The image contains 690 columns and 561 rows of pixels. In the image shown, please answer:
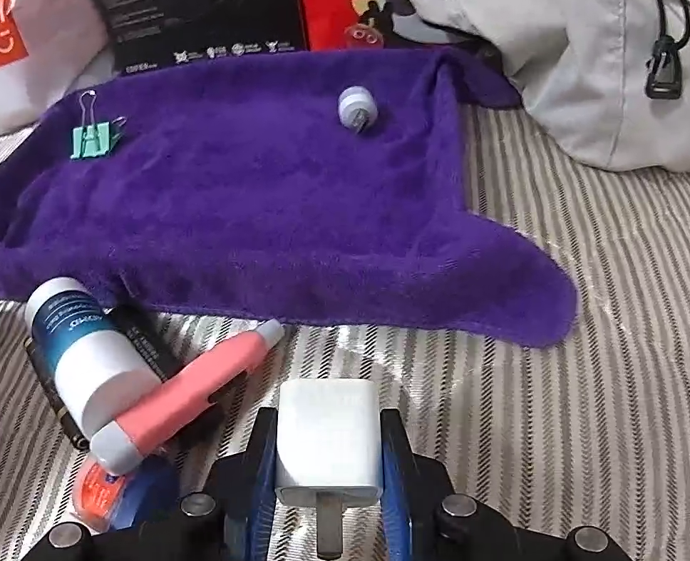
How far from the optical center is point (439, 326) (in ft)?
0.564

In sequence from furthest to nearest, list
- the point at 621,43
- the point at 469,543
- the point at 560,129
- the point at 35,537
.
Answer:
the point at 560,129, the point at 621,43, the point at 35,537, the point at 469,543

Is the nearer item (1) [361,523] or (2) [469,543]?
(2) [469,543]

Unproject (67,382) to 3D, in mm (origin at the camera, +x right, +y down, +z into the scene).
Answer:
(-98, 35, 129)

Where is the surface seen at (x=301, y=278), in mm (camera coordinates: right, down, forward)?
(-15, -1, 157)

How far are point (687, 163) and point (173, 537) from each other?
319 millimetres

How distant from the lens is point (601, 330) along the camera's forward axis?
0.168m

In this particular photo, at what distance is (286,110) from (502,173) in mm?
155

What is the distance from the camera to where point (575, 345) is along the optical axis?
0.539ft

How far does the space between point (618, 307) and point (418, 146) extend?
143 mm

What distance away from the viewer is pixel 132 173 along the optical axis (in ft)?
0.883

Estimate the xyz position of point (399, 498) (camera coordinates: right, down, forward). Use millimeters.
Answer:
(11, 42, 77)

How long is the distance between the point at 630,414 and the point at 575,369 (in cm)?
3.1

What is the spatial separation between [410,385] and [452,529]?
3.73 inches

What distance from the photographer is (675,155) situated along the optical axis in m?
0.207

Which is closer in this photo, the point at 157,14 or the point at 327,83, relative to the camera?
the point at 327,83

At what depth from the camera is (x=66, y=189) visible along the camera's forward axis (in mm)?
271

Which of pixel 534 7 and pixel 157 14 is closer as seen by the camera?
pixel 534 7

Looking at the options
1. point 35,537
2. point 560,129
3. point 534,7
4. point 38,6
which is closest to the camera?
point 35,537

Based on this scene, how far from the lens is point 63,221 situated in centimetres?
24.9

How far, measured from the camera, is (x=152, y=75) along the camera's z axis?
312mm

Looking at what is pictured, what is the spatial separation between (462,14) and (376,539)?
265mm

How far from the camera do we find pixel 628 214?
21.4cm
